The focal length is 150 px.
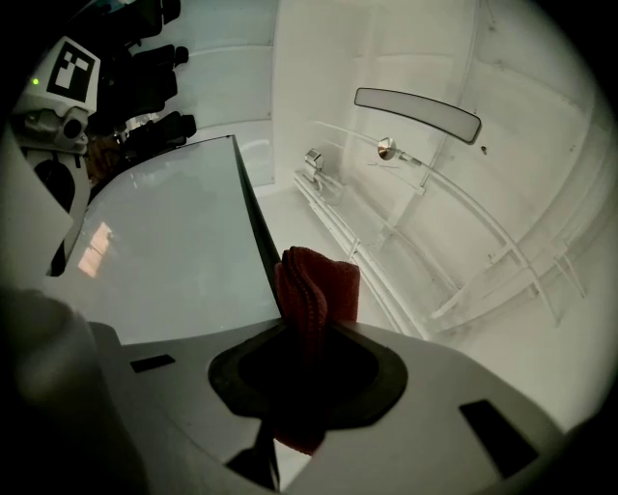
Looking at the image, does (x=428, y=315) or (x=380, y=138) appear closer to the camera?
(x=428, y=315)

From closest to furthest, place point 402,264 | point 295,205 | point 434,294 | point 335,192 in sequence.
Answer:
point 434,294 → point 402,264 → point 335,192 → point 295,205

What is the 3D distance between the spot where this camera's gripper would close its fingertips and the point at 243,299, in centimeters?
6.9

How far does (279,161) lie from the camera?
2.607 meters

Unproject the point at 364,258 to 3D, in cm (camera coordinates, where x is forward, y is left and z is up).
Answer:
(178.8, -68.1, -17.4)

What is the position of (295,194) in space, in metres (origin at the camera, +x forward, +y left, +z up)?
(3.117, 0.332, 1.108)

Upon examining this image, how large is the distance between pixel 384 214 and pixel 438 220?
92.6cm

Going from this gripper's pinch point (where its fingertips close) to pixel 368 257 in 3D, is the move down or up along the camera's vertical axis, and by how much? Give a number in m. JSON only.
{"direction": "down", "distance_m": 0.096}

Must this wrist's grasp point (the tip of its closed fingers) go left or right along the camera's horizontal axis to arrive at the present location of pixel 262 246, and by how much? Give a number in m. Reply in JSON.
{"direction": "left", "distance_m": 0.057}

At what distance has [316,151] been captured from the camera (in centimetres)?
260.8

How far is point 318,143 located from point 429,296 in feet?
10.813

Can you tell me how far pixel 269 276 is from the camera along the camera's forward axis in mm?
158

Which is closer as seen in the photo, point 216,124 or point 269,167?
point 216,124

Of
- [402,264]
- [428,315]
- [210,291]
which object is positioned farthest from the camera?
[402,264]

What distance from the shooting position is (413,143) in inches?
56.61

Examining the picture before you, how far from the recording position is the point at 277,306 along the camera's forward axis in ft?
0.449

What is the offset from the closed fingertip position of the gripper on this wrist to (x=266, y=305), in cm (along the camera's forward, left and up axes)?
(2.9, 3.7, -0.7)

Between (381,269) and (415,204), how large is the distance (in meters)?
1.033

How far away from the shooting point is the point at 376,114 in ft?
5.720

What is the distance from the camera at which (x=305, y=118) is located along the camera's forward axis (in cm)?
215.0

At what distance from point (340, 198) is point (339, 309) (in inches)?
103.68

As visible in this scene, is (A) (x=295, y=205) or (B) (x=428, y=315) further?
(A) (x=295, y=205)

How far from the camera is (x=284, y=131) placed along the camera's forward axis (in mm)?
2206

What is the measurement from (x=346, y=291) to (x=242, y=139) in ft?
9.379

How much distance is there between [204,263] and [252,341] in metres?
0.141

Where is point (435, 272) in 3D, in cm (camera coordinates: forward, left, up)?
(164.2, -171.0, -37.5)

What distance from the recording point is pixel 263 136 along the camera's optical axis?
2.115 meters
